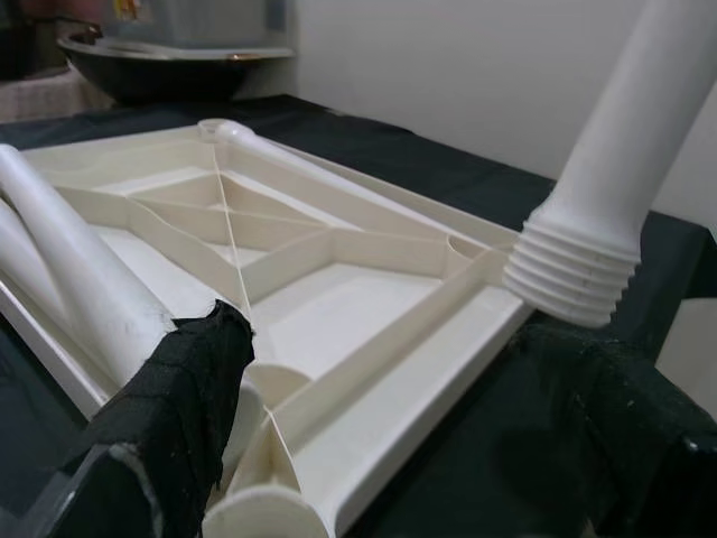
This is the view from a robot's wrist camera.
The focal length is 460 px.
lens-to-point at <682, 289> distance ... 43.5cm
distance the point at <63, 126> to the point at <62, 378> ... 61.5cm
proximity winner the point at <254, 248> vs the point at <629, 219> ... the point at <629, 219>
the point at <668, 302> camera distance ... 41.4cm
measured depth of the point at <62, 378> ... 25.2cm
